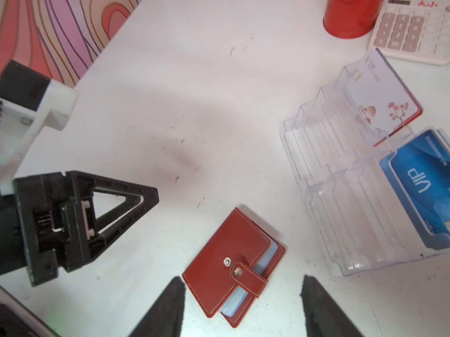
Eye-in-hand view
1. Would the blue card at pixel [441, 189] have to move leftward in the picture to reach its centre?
yes
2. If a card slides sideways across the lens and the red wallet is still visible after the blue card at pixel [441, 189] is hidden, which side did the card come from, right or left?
right
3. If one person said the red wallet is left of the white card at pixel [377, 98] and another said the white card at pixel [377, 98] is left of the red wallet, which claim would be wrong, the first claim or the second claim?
the second claim
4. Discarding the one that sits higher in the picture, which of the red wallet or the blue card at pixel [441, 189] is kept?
the red wallet
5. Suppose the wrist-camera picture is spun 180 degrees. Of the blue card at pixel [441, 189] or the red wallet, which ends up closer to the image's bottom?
the blue card
